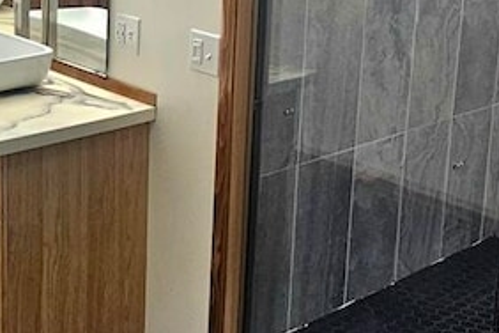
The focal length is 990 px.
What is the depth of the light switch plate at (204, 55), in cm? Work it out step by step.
Opposite edges: (205, 30), (202, 74)
Physical size ≈ 11.6 cm
Size in the image = √((205 − 202)² + (74 − 30)²) = 44 px
Depth = focal length × physical size / size in the image = 990 × 11.6 / 44 = 261.0 cm
